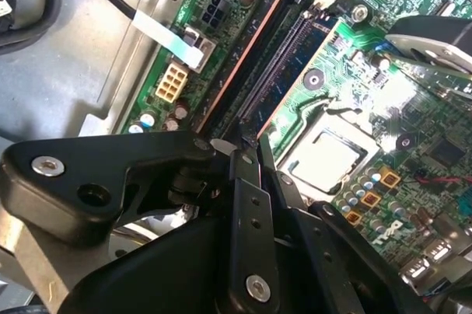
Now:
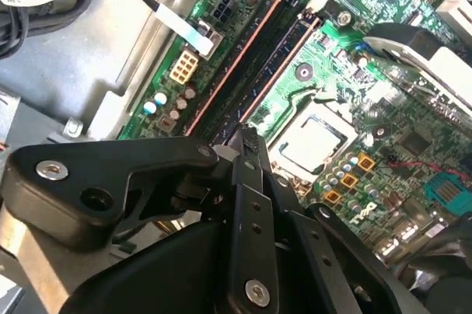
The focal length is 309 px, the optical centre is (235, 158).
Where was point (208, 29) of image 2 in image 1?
[196, 36]
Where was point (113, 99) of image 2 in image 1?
[95, 122]
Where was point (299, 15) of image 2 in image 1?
[306, 13]
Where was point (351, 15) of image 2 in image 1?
[368, 8]
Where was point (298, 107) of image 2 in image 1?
[309, 120]
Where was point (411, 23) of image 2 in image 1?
[442, 14]
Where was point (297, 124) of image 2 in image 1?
[308, 140]
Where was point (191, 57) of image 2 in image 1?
[179, 71]
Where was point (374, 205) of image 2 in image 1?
[400, 223]
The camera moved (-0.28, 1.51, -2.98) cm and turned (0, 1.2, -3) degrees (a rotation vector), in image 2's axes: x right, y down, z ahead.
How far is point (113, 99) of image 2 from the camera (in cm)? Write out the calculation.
Match in image 1: (95, 122)
Lens distortion: small
Without the rotation = (95, 122) rotated by (0, -1.2, 3) degrees = (89, 114)
Parallax in x = 89 - 113 = -24 px
Pixels from centre = 89 - 235 = -146 px
Depth = (focal length * move right - pixels from centre * move ahead) / parallax = (309 * (-0.28) - (-146) * (-2.98)) / (-24) = (-86.52 - 435.08) / (-24) = -521.6 / (-24) = 21.7 cm
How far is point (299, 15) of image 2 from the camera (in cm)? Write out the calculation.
Match in image 1: (306, 13)
Lens distortion: small
Without the rotation = (306, 13) rotated by (0, -1.2, 3) degrees = (307, 17)
Parallax in x = 307 - 299 = 8 px, too small to triangulate
Depth ~ 17.5 cm
